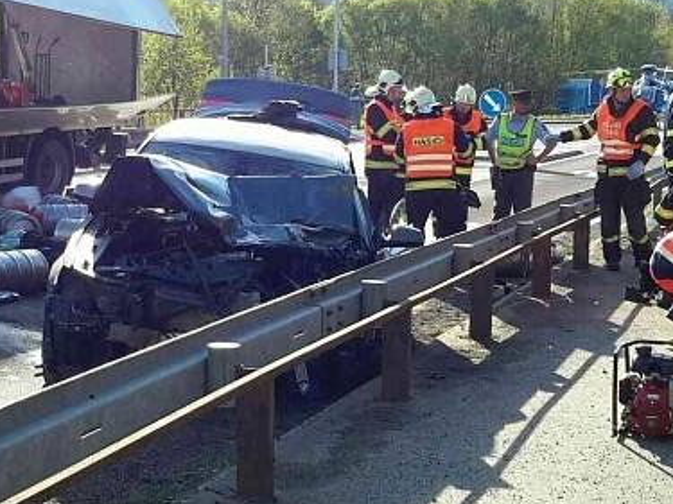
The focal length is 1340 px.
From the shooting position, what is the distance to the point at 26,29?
65.2 ft

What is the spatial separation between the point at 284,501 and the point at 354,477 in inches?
18.8

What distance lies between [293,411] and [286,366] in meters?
2.05

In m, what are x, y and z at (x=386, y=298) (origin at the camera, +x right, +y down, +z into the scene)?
(0.28, 0.26, 7.61)

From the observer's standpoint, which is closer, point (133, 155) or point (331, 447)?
point (331, 447)

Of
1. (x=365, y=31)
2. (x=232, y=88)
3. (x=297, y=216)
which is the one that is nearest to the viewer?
(x=297, y=216)

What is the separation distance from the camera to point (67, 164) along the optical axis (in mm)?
19986

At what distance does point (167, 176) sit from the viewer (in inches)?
299

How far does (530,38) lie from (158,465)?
67.5m

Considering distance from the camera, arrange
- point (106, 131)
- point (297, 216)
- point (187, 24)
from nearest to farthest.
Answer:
point (297, 216), point (106, 131), point (187, 24)

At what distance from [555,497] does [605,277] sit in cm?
688

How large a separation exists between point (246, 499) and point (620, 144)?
7.76 m

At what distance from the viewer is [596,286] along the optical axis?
12068 mm

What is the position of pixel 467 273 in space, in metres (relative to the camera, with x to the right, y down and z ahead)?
(0.84, 0.14, 8.65)

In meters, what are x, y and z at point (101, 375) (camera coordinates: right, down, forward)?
(-0.88, 0.47, 4.97)

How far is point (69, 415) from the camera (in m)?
4.67

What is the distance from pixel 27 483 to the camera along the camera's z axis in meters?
4.39

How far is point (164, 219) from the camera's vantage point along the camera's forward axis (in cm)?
790

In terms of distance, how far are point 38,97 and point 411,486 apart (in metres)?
15.3

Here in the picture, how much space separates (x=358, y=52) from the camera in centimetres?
6994

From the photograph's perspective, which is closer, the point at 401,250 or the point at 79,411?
the point at 79,411

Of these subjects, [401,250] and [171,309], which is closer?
[171,309]

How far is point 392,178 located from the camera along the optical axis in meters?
13.3
